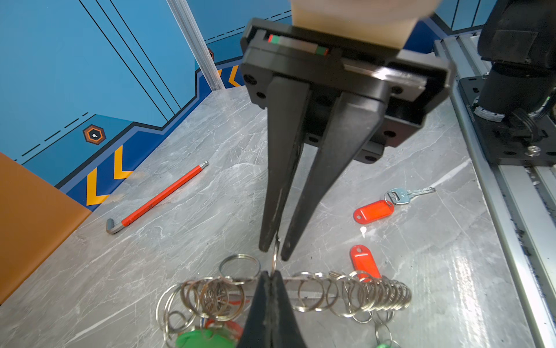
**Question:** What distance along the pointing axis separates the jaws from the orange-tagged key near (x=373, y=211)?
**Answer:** 138 mm forward.

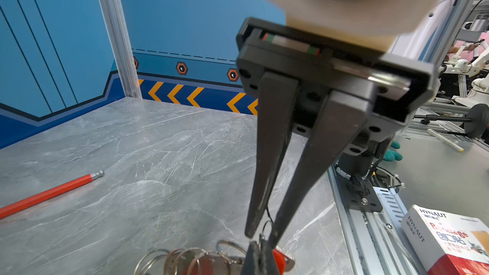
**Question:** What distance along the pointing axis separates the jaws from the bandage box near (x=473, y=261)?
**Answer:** 82 mm forward.

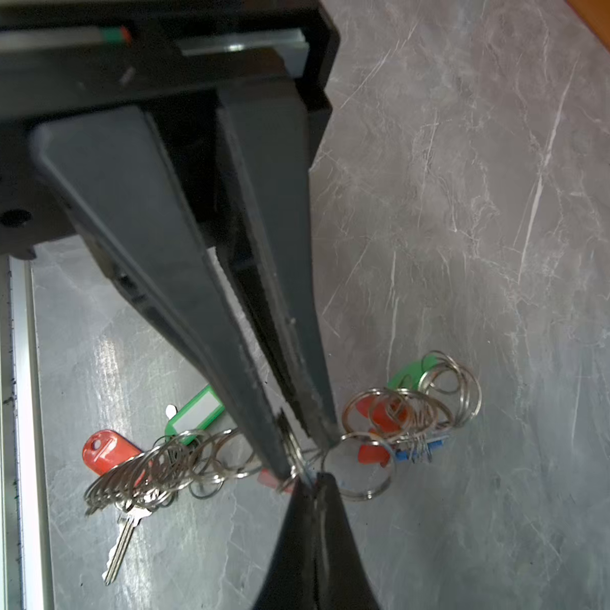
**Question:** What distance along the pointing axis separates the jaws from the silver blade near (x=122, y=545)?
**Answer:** 57 mm forward.

